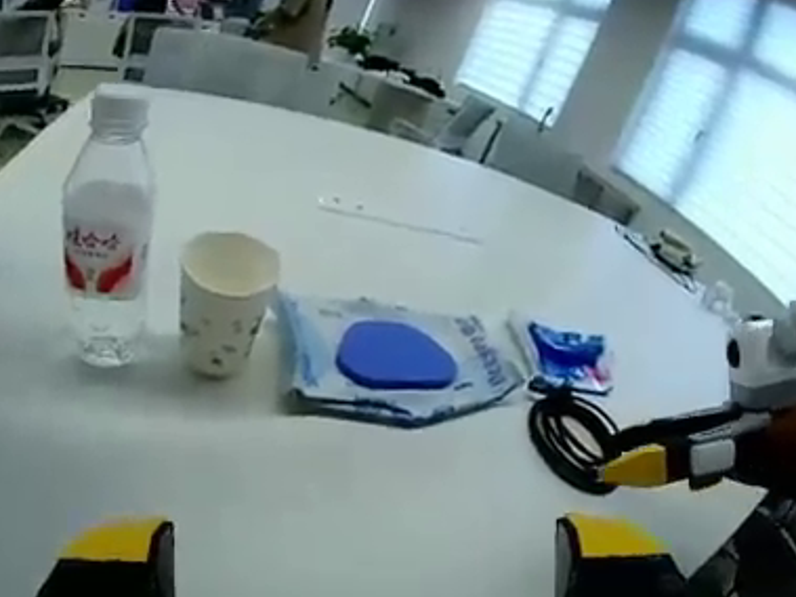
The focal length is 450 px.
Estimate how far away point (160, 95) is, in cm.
81.6
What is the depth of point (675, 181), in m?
2.213
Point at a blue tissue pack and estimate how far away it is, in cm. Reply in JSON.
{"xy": [383, 364], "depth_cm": 34.6}
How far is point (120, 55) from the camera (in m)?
1.942
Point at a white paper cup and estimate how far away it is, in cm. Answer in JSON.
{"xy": [229, 270], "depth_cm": 26.3}
